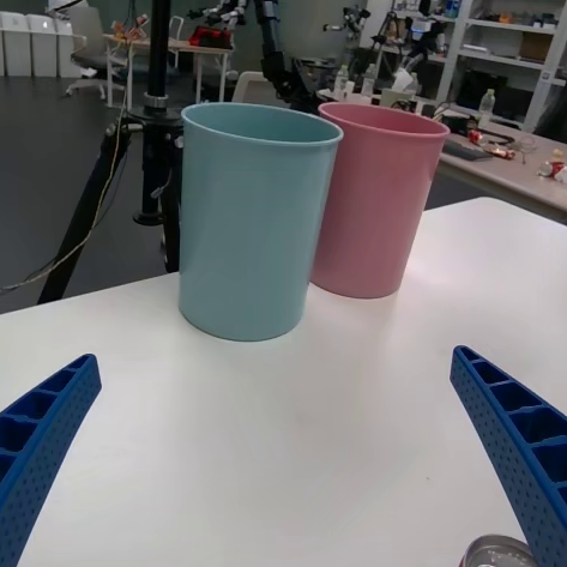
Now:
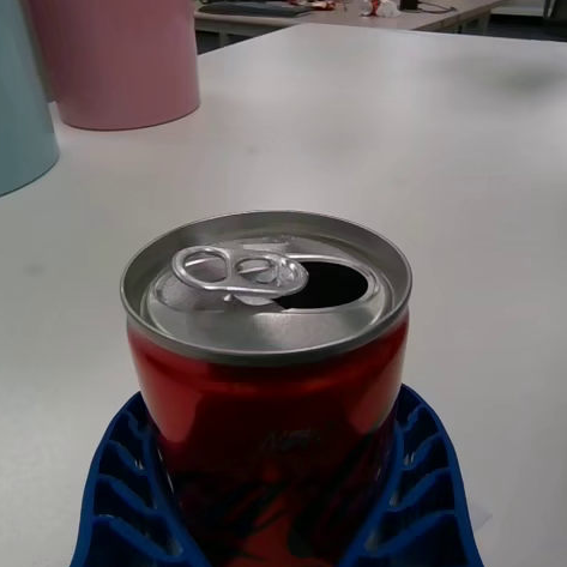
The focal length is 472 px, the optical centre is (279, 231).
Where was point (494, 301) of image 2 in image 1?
out of view
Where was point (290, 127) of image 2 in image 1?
[472, 335]
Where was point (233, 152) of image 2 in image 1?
[427, 350]
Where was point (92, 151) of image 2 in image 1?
[326, 312]
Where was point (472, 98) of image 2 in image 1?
out of view
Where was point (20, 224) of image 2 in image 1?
[288, 372]
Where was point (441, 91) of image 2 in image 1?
out of view
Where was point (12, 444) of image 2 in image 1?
[309, 550]
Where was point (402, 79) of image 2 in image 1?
out of view
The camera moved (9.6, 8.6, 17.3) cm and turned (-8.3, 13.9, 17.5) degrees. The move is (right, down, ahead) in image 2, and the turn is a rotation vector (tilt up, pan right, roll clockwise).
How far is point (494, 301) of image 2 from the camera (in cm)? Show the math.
Same point in image 1: out of view, so can't triangulate
Estimated depth ≈ 23.3 cm
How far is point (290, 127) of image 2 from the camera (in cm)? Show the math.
Same point in image 1: (472, 335)
Lens distortion: small
Without the rotation = (472, 335) rotated by (8.3, -13.9, -17.5) degrees = (358, 220)
Parallax in y = 220 - 127 = 93 px
Pixels from centre = 220 - 231 = -11 px
Depth = (focal length * move down - pixels from centre * move ahead) / parallax = (472 * 8.6 - (-11) * 17.3) / 93 = (4059.2 - (-190.3)) / 93 = 4249.5 / 93 = 45.7 cm
